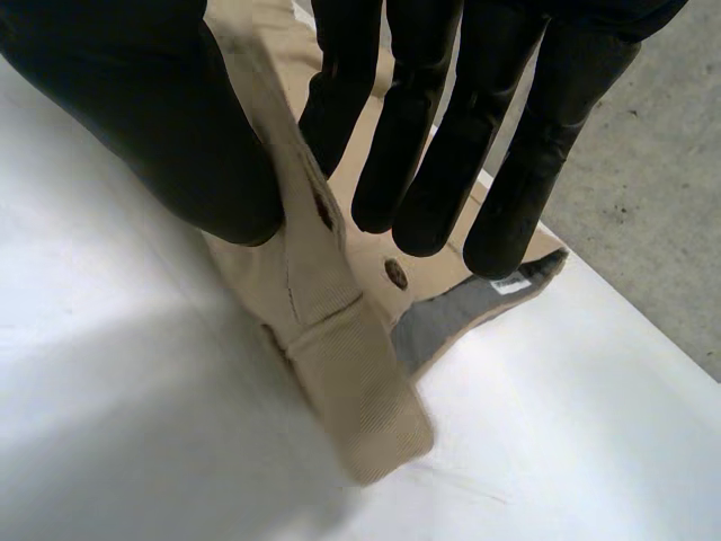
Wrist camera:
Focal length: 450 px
<question>How far back from the lens is the point at (x=101, y=408) in cm? A rough figure will do.</question>
<answer>13 cm, roughly.</answer>
<question>What's the depth of the point at (x=653, y=272) in this frame in cm? A rough figure will do.</question>
<answer>That's 55 cm.</answer>
<question>Tell me how far into the scene the point at (x=599, y=105) sits, measured from the camera. Measure in cm. A rough figure will do.</question>
<answer>Roughly 55 cm.</answer>
<question>The point at (x=653, y=272) to the point at (x=599, y=105), how far in cm? A rough figure will do.</question>
<answer>Just about 22 cm.</answer>
<question>how far away is the point at (x=104, y=508) from the camera in this shot
Measure in cm. A rough figure will do.</question>
<answer>About 12 cm from the camera.</answer>
